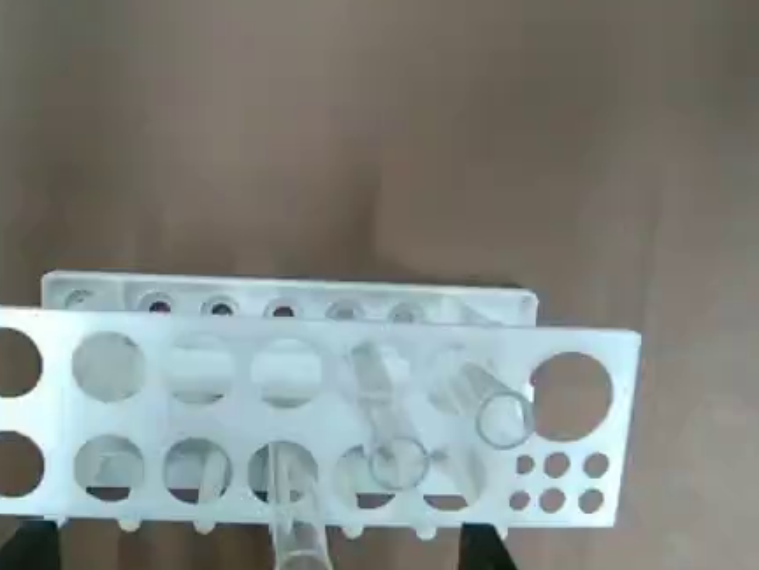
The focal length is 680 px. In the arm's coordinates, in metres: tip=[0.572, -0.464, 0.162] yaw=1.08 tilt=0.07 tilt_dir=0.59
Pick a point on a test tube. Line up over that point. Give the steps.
Test tube: at (290, 505)
Spot straight below the gripper: (265, 439)
Offset right in the picture ~ 0.008 m
Offset up in the picture ~ -0.017 m
Picture right, in the arm's axes = (cos(yaw), sin(yaw)) = (cos(1.08), sin(1.08)) = (0.471, 0.882)
Picture up, in the arm's axes = (-sin(yaw), cos(yaw)) = (-0.882, 0.471)
Move = offset right * picture right + offset up * picture up = 0.008 * (0.471, 0.882) + (-0.017) * (-0.882, 0.471) = (0.019, -0.001) m
Goal = tip + move = (0.572, -0.464) + (0.019, -0.001) = (0.591, -0.465) m
Length of the move = sqrt(0.019**2 + (-0.001)**2) = 0.019 m
Already lined up (within 0.02 m)? 0.019 < 0.02, so yes
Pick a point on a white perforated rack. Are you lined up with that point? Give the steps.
White perforated rack: at (181, 409)
Spot straight below the gripper: (265, 439)
Offset right in the picture ~ -0.026 m
Offset up in the picture ~ 0.011 m
Picture right, in the arm's axes = (cos(yaw), sin(yaw)) = (cos(1.08), sin(1.08)) = (0.471, 0.882)
Picture up, in the arm's axes = (-sin(yaw), cos(yaw)) = (-0.882, 0.471)
Move = offset right * picture right + offset up * picture up = -0.026 * (0.471, 0.882) + 0.011 * (-0.882, 0.471) = (-0.022, -0.018) m
Goal = tip + move = (0.572, -0.464) + (-0.022, -0.018) = (0.550, -0.482) m
Length of the move = sqrt((-0.022)**2 + (-0.018)**2) = 0.028 m
Lined up (within 0.02 m)? 0.028 >= 0.02, so no
